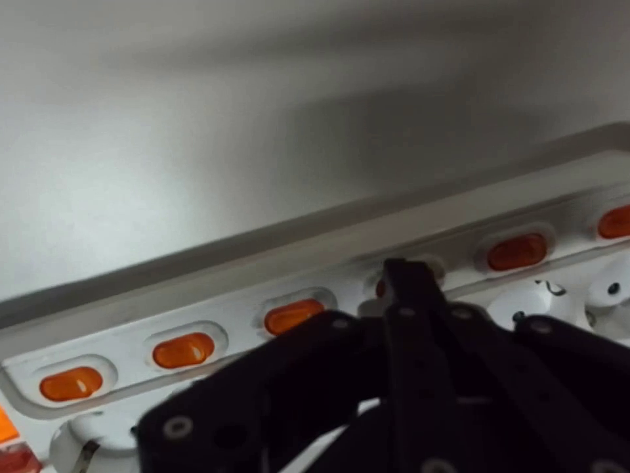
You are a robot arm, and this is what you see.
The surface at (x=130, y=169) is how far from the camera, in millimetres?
I'd say 184 millimetres.
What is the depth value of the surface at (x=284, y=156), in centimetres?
Around 18.8 centimetres.
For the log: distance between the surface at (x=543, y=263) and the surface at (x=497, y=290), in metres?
~0.020 metres
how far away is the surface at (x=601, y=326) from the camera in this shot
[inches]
I'd say 7.9 inches.
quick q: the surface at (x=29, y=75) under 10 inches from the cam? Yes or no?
Yes.
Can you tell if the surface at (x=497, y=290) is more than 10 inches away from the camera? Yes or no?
No.
